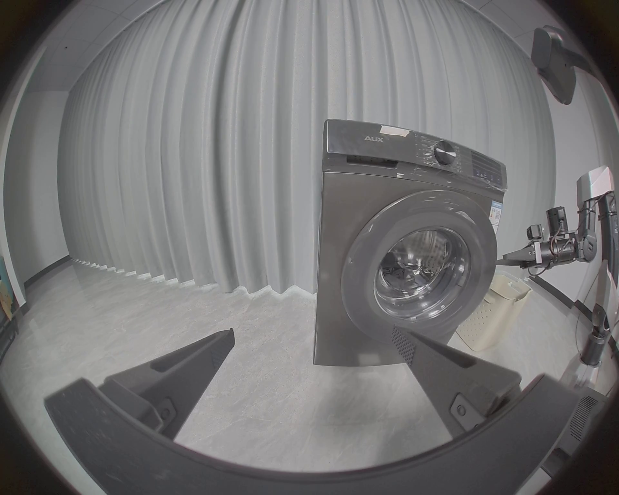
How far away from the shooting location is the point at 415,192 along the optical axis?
35.1 cm

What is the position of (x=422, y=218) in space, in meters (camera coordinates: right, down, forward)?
(0.290, -0.075, 0.375)

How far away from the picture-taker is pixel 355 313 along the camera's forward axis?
457 mm

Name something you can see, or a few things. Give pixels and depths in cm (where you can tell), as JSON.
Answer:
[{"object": "grey pleated curtain", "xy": [193, 162], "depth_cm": 81.6}, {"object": "basket", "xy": [494, 313]}]

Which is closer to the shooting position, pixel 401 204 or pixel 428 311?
pixel 401 204

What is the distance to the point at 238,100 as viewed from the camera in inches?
26.30

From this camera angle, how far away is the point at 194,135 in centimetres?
76.0

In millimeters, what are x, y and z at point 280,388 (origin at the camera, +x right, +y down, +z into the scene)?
(-105, 531, 510)

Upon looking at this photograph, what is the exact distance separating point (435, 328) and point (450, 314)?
0.077 meters

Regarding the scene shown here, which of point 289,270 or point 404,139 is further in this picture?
point 289,270

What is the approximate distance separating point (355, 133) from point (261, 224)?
0.769 m

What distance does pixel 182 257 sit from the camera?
3.345 feet

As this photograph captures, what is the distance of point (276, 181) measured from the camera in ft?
2.731

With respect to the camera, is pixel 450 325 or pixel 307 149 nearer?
pixel 450 325

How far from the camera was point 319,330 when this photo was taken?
51.8cm

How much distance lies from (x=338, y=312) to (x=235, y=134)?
96.4 centimetres

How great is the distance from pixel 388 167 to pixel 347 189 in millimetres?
111

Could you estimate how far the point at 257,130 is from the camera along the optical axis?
779 millimetres
